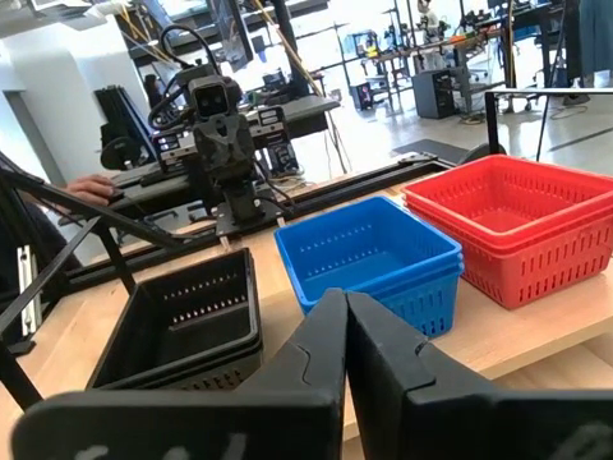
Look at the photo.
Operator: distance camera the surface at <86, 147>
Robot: About 4.85 metres.
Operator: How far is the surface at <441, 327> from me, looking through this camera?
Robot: It's 0.31 metres away.
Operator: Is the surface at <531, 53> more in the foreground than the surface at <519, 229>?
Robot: no
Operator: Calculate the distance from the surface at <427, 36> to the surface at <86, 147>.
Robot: About 4.13 metres, straight-line.
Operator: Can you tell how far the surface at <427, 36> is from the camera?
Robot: About 4.65 metres from the camera.
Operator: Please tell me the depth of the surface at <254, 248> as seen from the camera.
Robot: About 0.70 metres.
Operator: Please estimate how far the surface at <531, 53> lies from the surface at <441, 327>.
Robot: Roughly 5.90 metres.
